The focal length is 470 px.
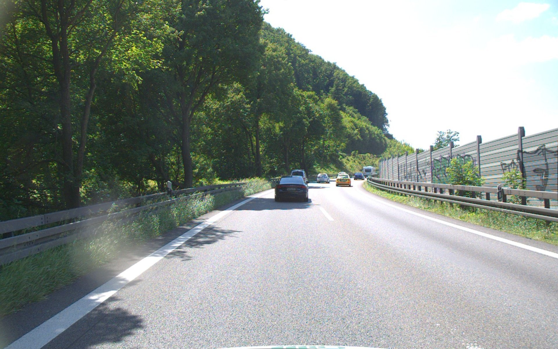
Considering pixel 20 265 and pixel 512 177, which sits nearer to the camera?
pixel 20 265

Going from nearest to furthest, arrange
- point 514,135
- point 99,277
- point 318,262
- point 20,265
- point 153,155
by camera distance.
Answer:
point 20,265
point 99,277
point 318,262
point 514,135
point 153,155

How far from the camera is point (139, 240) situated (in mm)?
9780

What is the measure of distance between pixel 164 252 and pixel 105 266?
1561 millimetres

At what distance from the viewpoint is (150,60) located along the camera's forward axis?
22163mm

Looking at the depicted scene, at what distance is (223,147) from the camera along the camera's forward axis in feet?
181

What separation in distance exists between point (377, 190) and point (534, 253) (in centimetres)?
3357

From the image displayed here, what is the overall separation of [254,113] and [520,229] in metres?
41.1

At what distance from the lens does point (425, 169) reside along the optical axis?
31396 mm

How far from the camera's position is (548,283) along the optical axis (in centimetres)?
693

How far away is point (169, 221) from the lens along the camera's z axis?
486 inches

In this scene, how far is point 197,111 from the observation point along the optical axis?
33588 mm

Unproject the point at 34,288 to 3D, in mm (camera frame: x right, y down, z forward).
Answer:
(-2953, 1325, 5572)

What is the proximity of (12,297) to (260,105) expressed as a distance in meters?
48.1

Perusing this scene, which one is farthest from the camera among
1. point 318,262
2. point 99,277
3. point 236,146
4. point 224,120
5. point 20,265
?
point 236,146

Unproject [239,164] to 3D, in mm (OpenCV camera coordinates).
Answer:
(-5073, -746, 53850)

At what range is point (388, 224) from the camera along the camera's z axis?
15302mm

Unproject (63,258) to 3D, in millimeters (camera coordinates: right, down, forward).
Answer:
(-3087, 1162, 6579)

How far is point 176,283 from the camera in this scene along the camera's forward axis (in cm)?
658

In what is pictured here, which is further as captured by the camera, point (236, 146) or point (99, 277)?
point (236, 146)

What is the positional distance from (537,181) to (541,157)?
0.85 meters

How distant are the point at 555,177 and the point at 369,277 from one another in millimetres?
11496

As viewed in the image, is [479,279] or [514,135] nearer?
[479,279]
